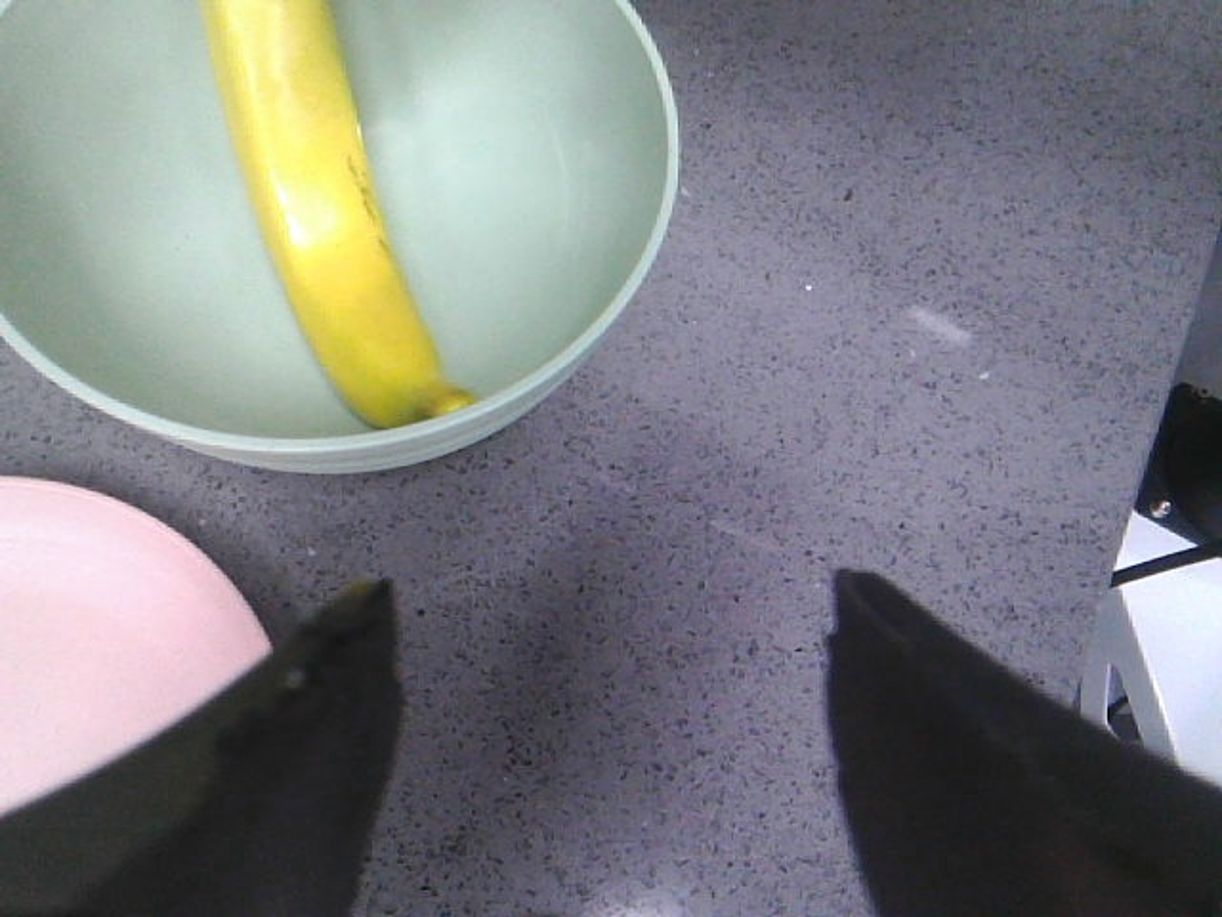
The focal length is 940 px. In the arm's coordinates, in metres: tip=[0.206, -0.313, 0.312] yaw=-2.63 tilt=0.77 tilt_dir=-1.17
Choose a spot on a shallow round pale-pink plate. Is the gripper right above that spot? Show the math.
Shallow round pale-pink plate: pixel (125, 629)
Going straight down, the gripper lands at: (521, 767)
Offset right in the image ≈ -0.122 m
Offset up in the image ≈ 0.035 m
Image right, in the arm's axes = (cos(yaw), sin(yaw)) = (cos(-2.63), sin(-2.63)) = (-0.872, -0.490)
Image up, in the arm's axes = (-sin(yaw), cos(yaw)) = (0.490, -0.872)
Move = offset right × image right + offset up × image up = -0.122 × (-0.872, -0.490) + 0.035 × (0.490, -0.872) = (0.124, 0.029) m
Goal = tip + move = (0.206, -0.313) + (0.124, 0.029) = (0.330, -0.284) m
Length of the move = √(0.124² + 0.029²) = 0.127 m
Lined up (within 0.02 m)? 0.127 ≥ 0.02, so no
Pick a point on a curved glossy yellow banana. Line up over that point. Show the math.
Curved glossy yellow banana: pixel (277, 56)
Going straight down, the gripper lands at: (521, 767)
Offset right in the image ≈ -0.088 m
Offset up in the image ≈ 0.192 m
Image right, in the arm's axes = (cos(yaw), sin(yaw)) = (cos(-2.63), sin(-2.63)) = (-0.872, -0.490)
Image up, in the arm's axes = (-sin(yaw), cos(yaw)) = (0.490, -0.872)
Move = offset right × image right + offset up × image up = -0.088 × (-0.872, -0.490) + 0.192 × (0.490, -0.872) = (0.171, -0.124) m
Goal = tip + move = (0.206, -0.313) + (0.171, -0.124) = (0.377, -0.437) m
Length of the move = √(0.171² + (-0.124)²) = 0.211 m
Lined up before the move (within 0.02 m)? 0.211 ≥ 0.02, so no
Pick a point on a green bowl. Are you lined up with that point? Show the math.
Green bowl: pixel (520, 119)
Going straight down, the gripper lands at: (521, 767)
Offset right in the image ≈ -0.016 m
Offset up in the image ≈ 0.217 m
Image right, in the arm's axes = (cos(yaw), sin(yaw)) = (cos(-2.63), sin(-2.63)) = (-0.872, -0.490)
Image up, in the arm's axes = (-sin(yaw), cos(yaw)) = (0.490, -0.872)
Move = offset right × image right + offset up × image up = -0.016 × (-0.872, -0.490) + 0.217 × (0.490, -0.872) = (0.120, -0.181) m
Goal = tip + move = (0.206, -0.313) + (0.120, -0.181) = (0.326, -0.494) m
Length of the move = √(0.120² + (-0.181)²) = 0.217 m
Lined up (within 0.02 m)? 0.217 ≥ 0.02, so no
